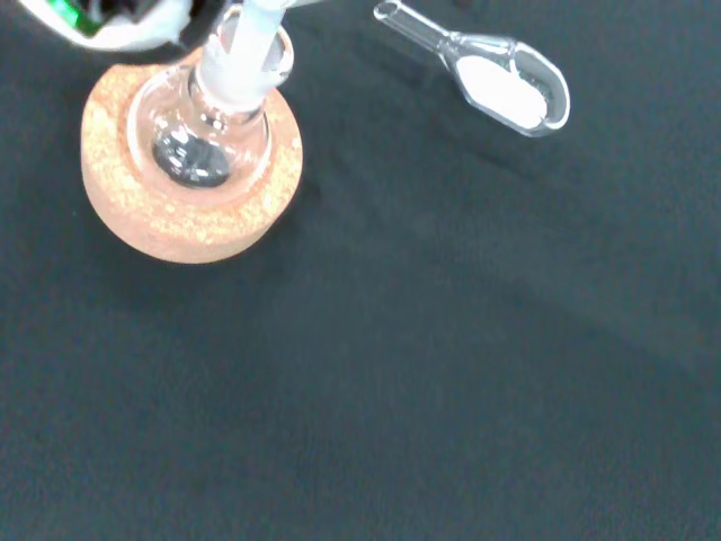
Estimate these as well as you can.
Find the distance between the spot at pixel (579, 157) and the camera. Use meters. 0.355
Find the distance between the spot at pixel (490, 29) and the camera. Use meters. 0.354
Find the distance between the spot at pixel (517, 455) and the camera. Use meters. 0.300
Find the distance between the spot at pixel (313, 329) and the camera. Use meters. 0.279
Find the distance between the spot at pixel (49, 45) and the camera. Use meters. 0.266
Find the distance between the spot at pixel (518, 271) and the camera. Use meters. 0.324
